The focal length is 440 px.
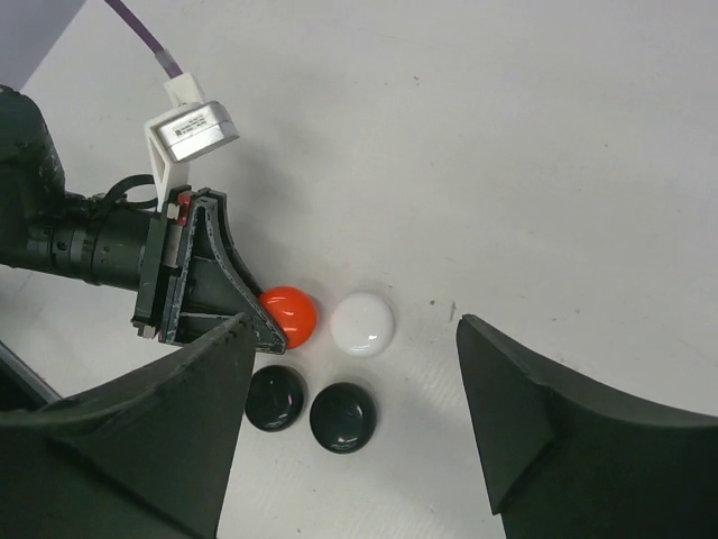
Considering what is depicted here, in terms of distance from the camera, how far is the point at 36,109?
22.7cm

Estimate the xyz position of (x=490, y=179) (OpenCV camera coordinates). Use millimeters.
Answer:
(104, -75, 348)

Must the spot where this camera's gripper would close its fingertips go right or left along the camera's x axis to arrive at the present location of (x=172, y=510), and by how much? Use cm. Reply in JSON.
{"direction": "left", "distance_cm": 3.6}

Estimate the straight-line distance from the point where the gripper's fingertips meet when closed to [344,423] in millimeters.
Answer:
177

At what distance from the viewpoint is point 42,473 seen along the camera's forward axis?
0.052m

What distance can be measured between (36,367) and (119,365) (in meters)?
0.098

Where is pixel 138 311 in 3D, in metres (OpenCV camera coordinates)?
(-0.139, 0.024, 0.272)

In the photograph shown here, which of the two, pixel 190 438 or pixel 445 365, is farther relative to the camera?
pixel 445 365

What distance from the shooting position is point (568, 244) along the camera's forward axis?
31.8 cm

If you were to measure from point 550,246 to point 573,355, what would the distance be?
0.080m

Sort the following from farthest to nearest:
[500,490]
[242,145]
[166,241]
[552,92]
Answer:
[242,145] → [552,92] → [166,241] → [500,490]

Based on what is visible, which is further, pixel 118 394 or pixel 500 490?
pixel 500 490

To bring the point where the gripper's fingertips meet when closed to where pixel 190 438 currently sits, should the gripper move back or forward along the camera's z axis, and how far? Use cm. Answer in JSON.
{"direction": "back", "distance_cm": 5.6}

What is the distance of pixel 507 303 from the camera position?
317 millimetres

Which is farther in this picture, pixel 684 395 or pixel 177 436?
pixel 684 395

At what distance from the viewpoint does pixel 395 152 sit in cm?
37.9

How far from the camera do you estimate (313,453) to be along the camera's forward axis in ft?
1.057

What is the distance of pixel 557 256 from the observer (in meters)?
0.317

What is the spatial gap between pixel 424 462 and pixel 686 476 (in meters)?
0.271

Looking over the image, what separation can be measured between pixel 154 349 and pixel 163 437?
340mm

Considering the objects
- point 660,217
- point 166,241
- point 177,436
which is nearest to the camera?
point 177,436

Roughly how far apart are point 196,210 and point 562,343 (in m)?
0.258

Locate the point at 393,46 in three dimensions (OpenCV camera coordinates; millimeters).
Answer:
(31, -215, 413)

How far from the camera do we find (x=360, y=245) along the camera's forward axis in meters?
0.361

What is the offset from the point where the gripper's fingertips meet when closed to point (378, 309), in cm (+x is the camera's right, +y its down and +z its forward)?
(1.5, 0.9, 17.4)

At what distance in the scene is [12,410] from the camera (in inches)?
15.52

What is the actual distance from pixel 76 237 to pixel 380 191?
224 mm
